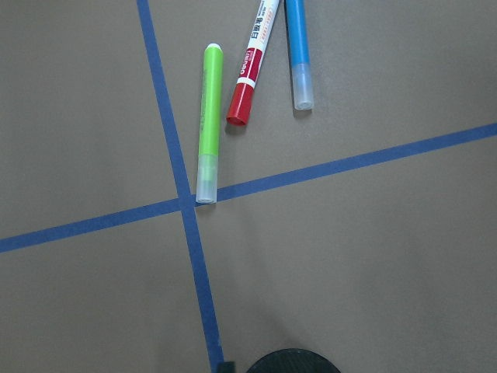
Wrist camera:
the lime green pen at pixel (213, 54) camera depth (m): 0.29
